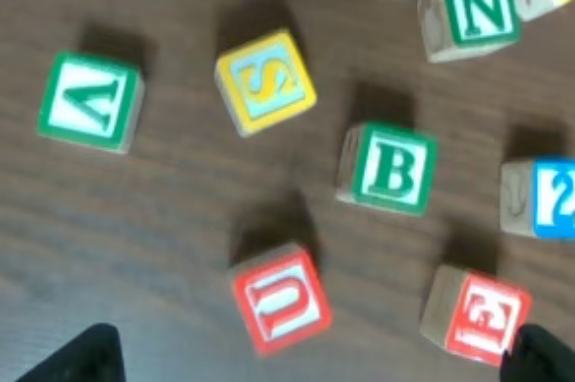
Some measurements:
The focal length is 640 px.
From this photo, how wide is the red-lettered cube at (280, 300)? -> Around 31 mm.
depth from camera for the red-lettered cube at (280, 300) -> Around 235 mm.
